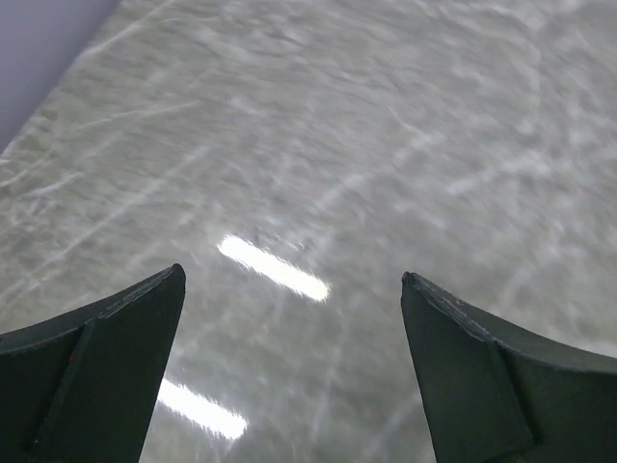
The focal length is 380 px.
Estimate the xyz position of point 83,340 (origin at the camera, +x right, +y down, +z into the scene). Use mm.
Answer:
(-50, 24, 84)

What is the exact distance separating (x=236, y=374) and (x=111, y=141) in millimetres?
194

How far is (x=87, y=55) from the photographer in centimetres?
30.0

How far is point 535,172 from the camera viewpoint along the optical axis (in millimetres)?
289

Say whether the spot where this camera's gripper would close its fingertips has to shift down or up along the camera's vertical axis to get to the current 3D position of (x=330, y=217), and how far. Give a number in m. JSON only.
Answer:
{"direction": "up", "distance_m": 0.030}

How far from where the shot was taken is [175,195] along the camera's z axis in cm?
27.3

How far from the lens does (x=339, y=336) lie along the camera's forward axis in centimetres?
25.2

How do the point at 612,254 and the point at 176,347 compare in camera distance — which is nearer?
the point at 176,347

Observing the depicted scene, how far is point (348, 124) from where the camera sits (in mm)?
293

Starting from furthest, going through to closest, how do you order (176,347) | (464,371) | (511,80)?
(511,80), (176,347), (464,371)

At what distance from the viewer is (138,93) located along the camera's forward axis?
0.293 metres

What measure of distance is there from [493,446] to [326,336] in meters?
0.180

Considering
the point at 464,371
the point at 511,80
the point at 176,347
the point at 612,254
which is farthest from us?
the point at 511,80

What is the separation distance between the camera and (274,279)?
0.853 ft

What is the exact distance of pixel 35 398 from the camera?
0.070 meters

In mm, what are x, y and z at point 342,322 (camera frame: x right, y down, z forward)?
(24, 60, 254)

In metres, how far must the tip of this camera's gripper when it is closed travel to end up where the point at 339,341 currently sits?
0.119

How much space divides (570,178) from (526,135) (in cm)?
4.7

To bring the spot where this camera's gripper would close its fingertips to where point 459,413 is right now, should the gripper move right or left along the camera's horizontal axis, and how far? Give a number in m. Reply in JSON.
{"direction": "right", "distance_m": 0.043}

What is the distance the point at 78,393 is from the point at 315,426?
186mm

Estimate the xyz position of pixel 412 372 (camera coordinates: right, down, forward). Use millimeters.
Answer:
(69, 92, 248)

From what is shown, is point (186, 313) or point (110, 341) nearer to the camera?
point (110, 341)

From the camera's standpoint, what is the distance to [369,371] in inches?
9.73

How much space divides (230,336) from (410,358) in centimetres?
12.0

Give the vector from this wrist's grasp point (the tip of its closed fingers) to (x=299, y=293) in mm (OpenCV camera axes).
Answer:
(1, 23, 109)

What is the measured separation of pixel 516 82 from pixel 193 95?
10.38 inches
